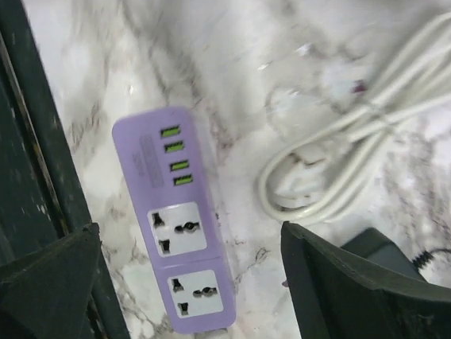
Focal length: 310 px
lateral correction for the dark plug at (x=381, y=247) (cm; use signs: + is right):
12
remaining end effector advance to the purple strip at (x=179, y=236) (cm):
3
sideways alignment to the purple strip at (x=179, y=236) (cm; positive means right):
-1
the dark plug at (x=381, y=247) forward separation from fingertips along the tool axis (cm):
2
